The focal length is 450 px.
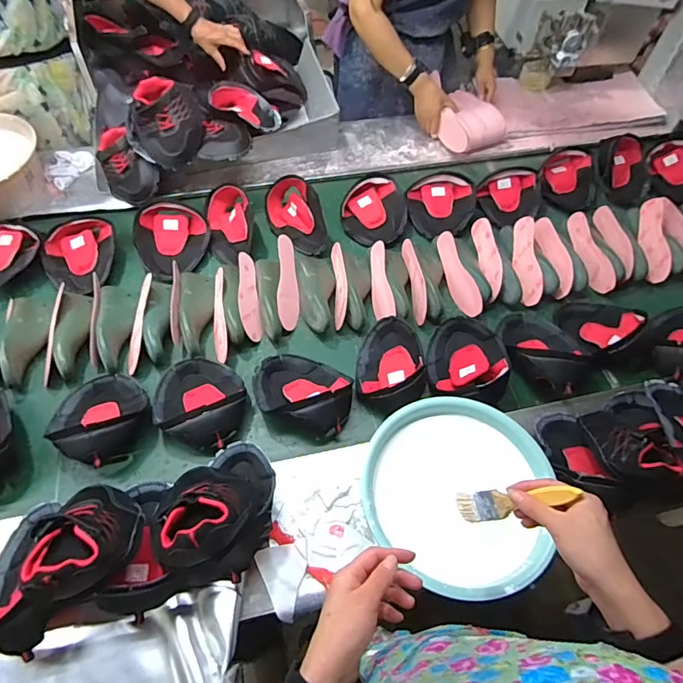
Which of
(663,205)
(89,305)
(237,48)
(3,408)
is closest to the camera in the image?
(3,408)

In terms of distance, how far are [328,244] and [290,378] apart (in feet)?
1.228

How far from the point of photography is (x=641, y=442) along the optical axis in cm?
73.2

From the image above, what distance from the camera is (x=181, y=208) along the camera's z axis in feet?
3.716

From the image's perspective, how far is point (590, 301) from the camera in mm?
1080

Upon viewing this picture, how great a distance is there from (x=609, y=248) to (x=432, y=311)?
0.487 meters

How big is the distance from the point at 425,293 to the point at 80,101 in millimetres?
1092

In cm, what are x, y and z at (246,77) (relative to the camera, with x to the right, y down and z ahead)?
(-27.3, -76.4, 130.4)

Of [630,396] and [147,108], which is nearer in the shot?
[630,396]

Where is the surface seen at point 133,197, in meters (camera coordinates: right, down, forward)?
(-0.535, -0.371, 1.160)

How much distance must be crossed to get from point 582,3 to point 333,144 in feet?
2.691

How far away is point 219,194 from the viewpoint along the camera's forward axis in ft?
3.826

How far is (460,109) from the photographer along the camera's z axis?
1.308 metres

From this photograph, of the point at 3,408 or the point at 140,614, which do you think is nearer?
the point at 140,614

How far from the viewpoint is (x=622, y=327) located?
1005 millimetres

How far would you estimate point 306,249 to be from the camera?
1.142 m

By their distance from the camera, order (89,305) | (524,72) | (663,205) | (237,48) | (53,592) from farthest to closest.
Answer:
(524,72) > (237,48) > (663,205) > (89,305) > (53,592)

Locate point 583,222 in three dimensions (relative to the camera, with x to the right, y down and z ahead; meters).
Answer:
(0.612, -0.301, 1.140)

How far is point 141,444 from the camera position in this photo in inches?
34.17

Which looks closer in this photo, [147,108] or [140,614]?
[140,614]

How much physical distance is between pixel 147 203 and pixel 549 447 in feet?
3.555

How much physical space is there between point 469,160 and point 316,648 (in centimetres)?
132.2

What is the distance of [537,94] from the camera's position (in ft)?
4.769
